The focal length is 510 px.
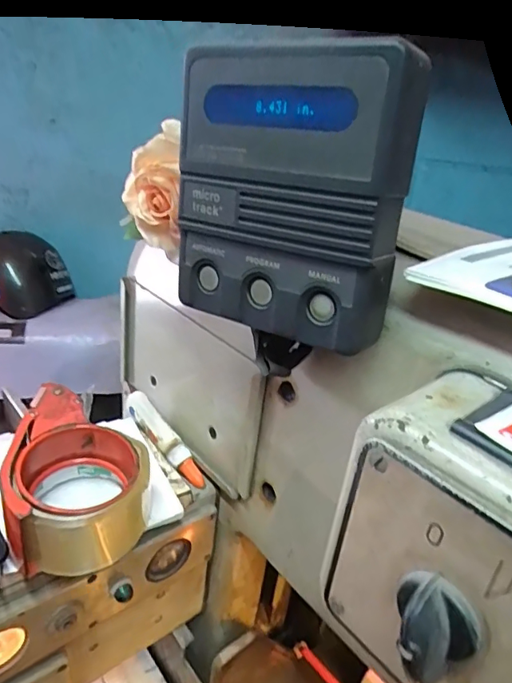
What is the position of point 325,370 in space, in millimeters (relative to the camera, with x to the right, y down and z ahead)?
(45, 18, 326)

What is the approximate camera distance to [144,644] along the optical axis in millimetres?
485

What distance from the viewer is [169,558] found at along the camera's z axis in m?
0.437

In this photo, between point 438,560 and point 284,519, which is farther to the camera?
point 284,519

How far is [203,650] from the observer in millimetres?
533

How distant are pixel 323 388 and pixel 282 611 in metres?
0.477

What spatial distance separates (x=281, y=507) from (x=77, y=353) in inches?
27.55

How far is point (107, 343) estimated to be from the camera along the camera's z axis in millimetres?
983

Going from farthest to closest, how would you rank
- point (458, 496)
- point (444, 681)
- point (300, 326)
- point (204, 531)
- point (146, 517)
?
1. point (204, 531)
2. point (146, 517)
3. point (300, 326)
4. point (444, 681)
5. point (458, 496)

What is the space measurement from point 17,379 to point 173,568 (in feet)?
2.074

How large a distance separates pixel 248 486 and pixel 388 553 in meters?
0.213

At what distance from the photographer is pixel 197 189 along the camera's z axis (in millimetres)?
283

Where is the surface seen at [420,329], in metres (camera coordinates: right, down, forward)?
(0.087, -0.006, 0.270)

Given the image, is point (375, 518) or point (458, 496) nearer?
point (458, 496)

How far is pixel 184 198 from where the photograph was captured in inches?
11.48

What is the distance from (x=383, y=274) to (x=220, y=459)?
0.273 meters

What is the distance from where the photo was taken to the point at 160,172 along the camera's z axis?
1.133ft

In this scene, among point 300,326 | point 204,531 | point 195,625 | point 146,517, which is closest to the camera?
point 300,326

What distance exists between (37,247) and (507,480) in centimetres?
105.8

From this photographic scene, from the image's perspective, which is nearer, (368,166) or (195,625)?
(368,166)

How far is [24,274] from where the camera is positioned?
99.2cm

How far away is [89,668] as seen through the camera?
443 mm

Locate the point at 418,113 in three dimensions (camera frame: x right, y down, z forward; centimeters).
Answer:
(7.5, -10.5, 23.4)
